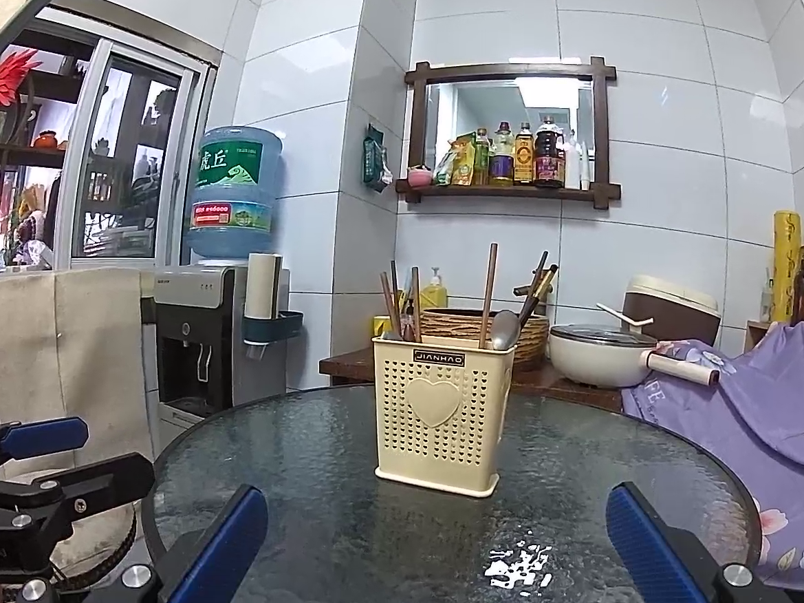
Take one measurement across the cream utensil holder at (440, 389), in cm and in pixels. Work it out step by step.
Actual size ≈ 13.5 cm
Opposite edges: (377, 407), (503, 421)
Size in pixels = √((503 - 377)² + (421 - 407)²) = 127 px
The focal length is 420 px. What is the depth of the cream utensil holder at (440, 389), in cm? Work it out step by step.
Distance from the camera = focal length · actual size / size in pixels = 420 · 13.5 / 127 = 44.6 cm
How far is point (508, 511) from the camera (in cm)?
40.8
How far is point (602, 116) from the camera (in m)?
1.192
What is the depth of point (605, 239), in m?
1.296
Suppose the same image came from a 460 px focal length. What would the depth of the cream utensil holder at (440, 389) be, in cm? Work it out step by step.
Distance from the camera = focal length · actual size / size in pixels = 460 · 13.5 / 127 = 48.9 cm
